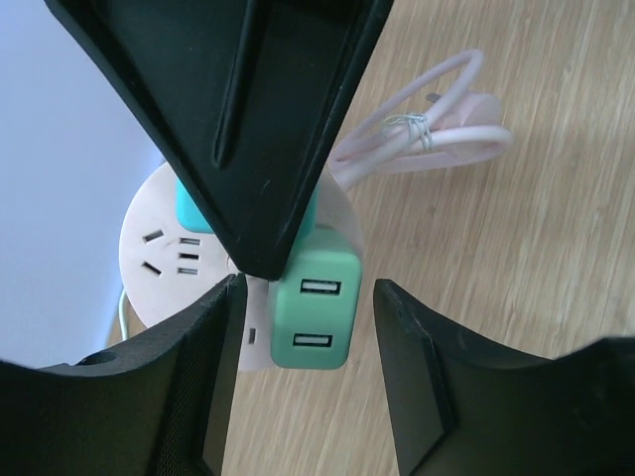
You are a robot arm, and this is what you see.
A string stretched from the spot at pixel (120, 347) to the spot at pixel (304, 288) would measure 5 centimetres.
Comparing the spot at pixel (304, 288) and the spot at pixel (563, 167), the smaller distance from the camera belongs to the spot at pixel (304, 288).
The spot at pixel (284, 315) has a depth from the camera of 12 centimetres.
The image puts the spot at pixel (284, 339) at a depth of 12 centimetres.
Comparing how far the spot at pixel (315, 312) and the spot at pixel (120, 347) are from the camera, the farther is the spot at pixel (315, 312).
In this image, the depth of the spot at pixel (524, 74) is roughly 30 centimetres.
